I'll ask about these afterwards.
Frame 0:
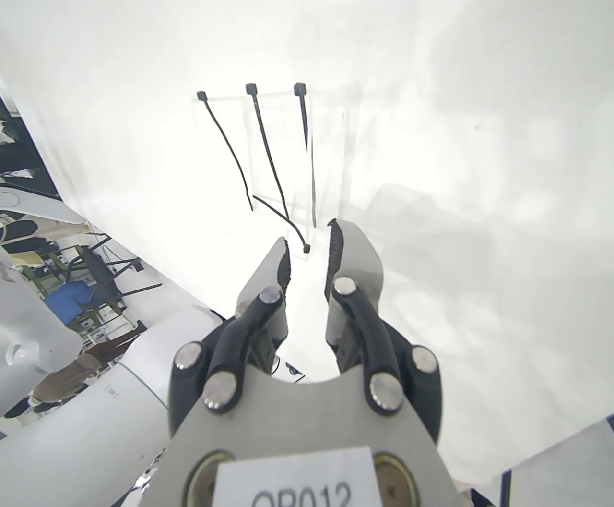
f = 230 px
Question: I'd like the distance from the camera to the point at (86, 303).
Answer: 199.6 centimetres.

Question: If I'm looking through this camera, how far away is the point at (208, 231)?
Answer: 26.6 centimetres.

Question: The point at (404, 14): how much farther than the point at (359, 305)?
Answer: 3.2 centimetres.

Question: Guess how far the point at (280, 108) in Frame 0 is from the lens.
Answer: 15.5 centimetres.

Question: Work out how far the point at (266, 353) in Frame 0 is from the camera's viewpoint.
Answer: 7.6 centimetres.

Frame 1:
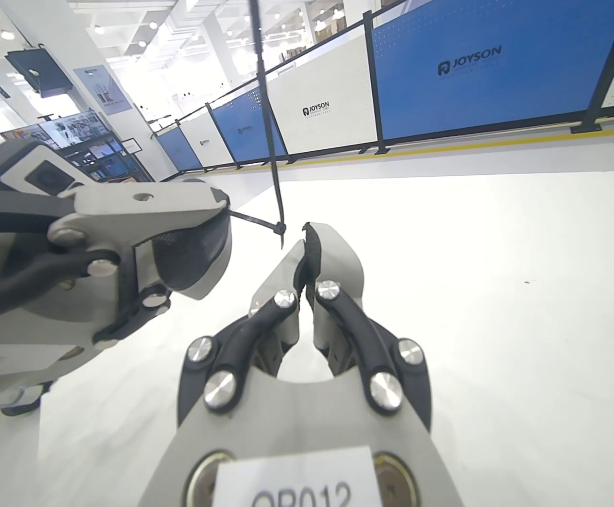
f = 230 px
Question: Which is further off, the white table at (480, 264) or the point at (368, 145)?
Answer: The point at (368, 145).

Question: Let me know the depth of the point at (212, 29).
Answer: 488.7 centimetres.

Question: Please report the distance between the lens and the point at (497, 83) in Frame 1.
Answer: 159.5 centimetres.

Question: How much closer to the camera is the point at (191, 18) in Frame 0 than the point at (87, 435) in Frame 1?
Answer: 4.0 centimetres.

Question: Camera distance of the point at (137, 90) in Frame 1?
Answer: 492.5 centimetres.

